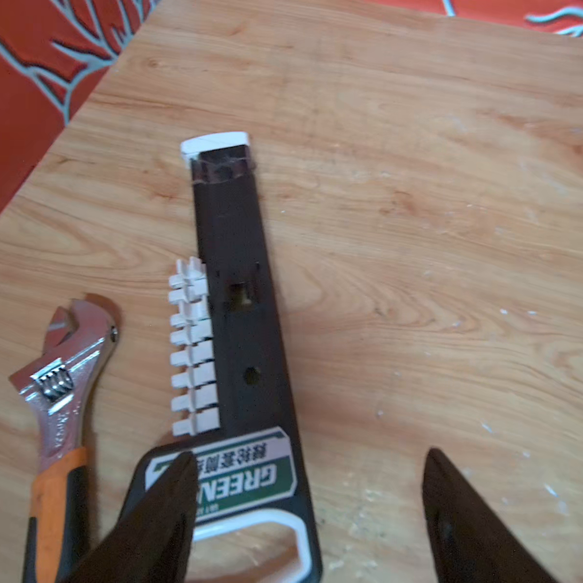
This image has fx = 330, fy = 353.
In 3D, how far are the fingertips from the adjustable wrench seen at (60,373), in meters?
0.160 m

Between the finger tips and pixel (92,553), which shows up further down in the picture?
pixel (92,553)

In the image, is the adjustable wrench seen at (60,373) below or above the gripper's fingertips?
above

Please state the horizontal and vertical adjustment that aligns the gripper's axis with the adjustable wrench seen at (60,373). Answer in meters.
0.137 m left; 0.034 m down

